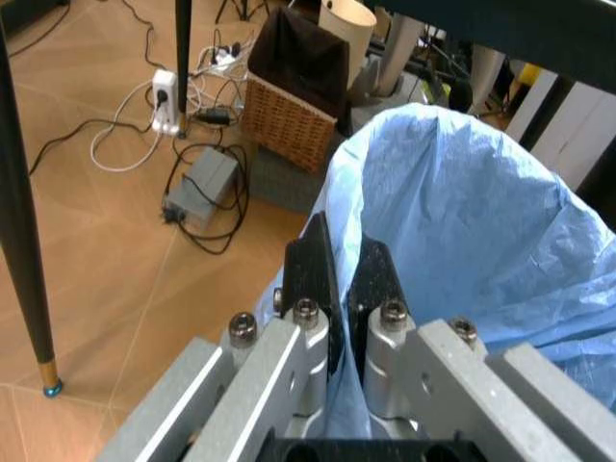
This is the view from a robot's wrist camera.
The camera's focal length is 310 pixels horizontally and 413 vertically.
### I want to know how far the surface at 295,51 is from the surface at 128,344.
95.9 centimetres.

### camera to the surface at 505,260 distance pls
20.5 centimetres.

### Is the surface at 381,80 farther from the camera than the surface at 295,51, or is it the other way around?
The surface at 295,51.

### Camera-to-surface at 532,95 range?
172.9 centimetres.

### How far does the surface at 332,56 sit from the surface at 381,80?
28.9 centimetres.

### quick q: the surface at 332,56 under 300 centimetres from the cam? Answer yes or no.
Yes.

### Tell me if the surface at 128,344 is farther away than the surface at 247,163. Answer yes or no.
No.

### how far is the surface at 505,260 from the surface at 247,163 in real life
104.1 centimetres.

